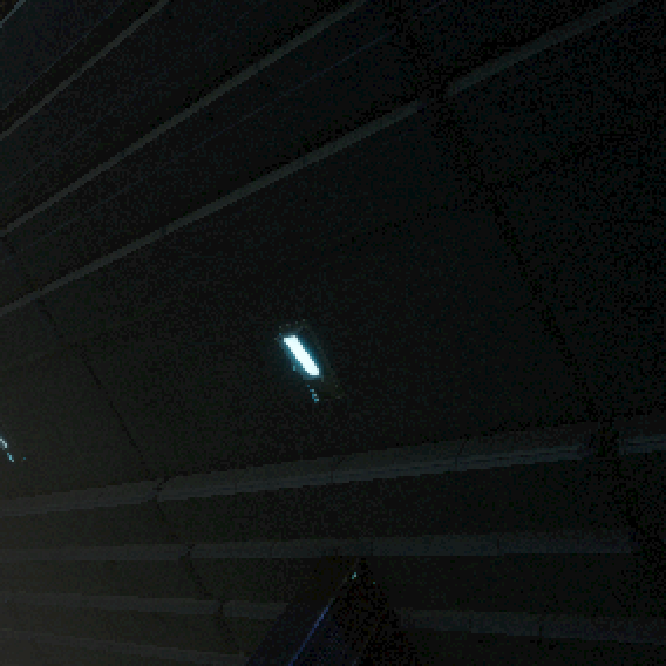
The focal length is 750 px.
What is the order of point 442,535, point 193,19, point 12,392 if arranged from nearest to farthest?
point 193,19 < point 442,535 < point 12,392

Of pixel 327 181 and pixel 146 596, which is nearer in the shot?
pixel 327 181

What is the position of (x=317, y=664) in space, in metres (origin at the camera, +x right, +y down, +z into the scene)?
(-0.21, 3.24, 7.69)

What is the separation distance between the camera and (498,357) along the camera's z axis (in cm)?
690

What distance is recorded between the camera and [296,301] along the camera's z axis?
25.1 ft

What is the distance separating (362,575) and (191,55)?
18.8 feet

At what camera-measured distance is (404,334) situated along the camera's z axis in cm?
724

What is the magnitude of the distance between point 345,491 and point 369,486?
322 millimetres

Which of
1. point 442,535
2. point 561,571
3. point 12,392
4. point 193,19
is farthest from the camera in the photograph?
point 12,392

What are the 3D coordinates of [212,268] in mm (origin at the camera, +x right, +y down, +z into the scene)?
(-1282, -683, 7690)

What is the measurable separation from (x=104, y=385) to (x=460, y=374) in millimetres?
5038

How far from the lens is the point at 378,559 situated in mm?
8522

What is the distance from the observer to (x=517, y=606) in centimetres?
788

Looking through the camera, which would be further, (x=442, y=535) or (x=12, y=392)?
(x=12, y=392)

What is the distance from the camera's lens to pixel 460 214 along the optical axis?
6421 mm

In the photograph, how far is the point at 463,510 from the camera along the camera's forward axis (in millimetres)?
7626

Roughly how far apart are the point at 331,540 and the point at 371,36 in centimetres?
572

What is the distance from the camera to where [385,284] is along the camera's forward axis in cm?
708

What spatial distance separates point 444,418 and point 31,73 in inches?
221

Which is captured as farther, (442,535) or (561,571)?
(442,535)

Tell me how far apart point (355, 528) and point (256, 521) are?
1.41 m

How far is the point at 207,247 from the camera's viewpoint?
7.58 metres

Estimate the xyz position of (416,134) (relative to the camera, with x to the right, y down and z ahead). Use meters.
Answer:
(0.63, -1.58, 6.03)
